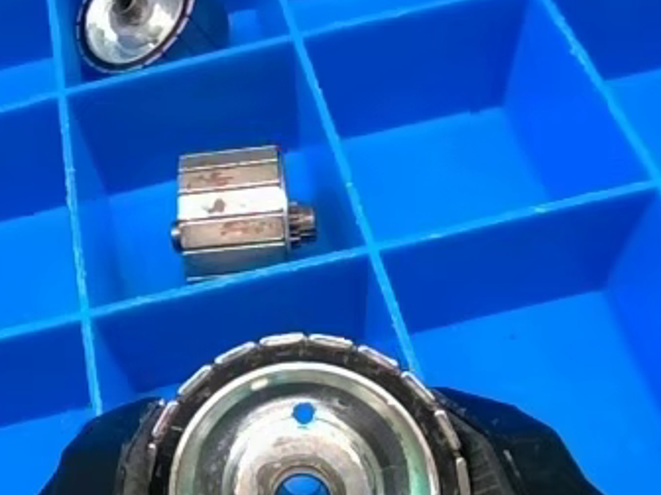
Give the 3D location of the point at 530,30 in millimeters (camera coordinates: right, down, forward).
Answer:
(40, -44, 169)

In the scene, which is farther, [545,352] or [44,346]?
[545,352]

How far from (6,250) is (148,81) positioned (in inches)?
2.05

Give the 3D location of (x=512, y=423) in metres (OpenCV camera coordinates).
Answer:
(0.021, 0.020, 0.091)

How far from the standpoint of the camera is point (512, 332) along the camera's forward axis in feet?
0.517

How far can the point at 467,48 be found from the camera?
0.174 metres

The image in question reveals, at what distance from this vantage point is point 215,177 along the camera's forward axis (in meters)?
0.152

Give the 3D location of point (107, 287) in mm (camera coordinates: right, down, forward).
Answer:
(-43, 8, 146)

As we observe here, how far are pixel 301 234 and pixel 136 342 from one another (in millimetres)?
41

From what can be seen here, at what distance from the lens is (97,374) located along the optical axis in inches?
4.54

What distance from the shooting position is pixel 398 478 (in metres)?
0.094

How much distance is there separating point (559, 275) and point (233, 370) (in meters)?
0.078

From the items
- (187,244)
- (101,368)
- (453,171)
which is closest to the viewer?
(101,368)

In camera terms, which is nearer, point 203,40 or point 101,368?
point 101,368

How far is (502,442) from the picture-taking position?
0.087 m

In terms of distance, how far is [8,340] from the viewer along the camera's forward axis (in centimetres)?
12.1

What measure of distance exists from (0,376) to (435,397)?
2.98 inches

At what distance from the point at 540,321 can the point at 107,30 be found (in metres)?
0.116

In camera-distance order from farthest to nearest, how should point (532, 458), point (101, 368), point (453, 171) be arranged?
point (453, 171) > point (101, 368) > point (532, 458)

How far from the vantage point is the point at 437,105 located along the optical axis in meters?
0.186

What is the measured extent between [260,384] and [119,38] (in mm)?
112

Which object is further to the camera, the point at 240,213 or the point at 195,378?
the point at 240,213

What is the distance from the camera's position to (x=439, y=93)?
7.21 inches
